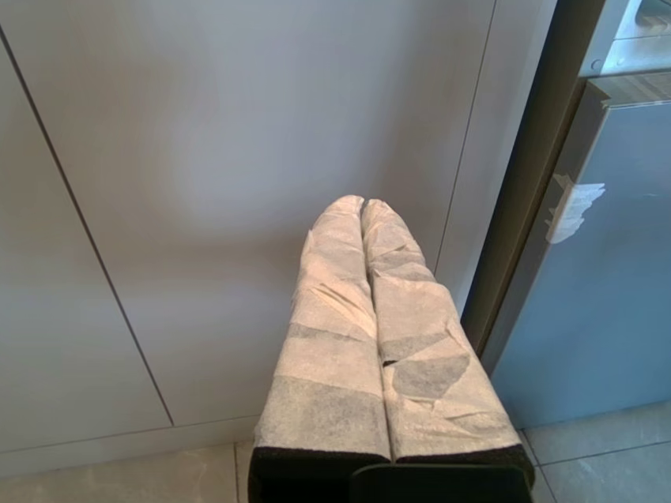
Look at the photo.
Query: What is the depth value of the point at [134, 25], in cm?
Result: Its depth is about 44.6 centimeters.
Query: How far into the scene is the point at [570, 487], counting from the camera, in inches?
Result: 40.9 inches or so.
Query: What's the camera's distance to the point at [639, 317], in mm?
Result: 847 millimeters.
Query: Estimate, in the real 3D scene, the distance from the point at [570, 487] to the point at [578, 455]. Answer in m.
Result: About 0.074 meters, straight-line.
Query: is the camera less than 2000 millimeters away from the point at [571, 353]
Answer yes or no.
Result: Yes.
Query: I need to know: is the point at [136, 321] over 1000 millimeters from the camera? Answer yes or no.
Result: No.
